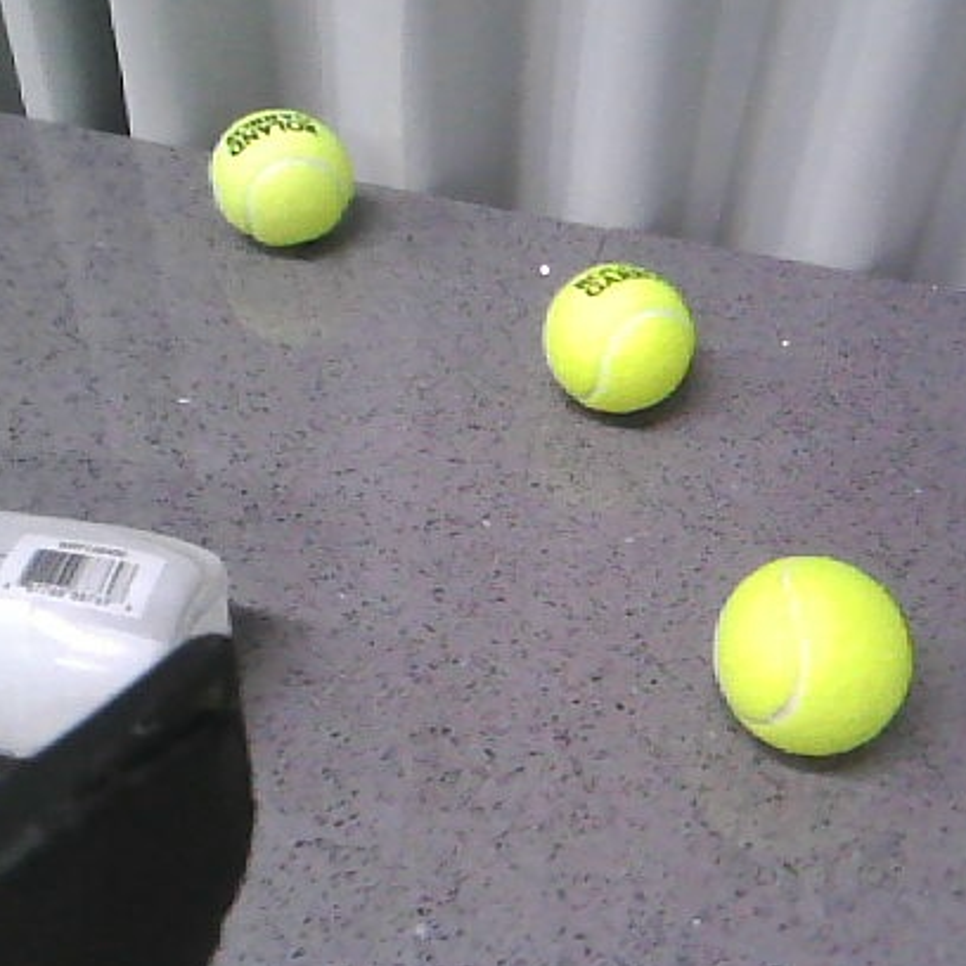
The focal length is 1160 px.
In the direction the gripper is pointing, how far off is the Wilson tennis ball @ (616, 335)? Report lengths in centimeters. 38.0 centimeters ahead.
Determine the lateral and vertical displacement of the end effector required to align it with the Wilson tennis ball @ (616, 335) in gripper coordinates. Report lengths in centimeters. Shift 0.6 centimeters to the left and 8.5 centimeters down.
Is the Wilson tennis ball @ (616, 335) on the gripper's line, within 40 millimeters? no
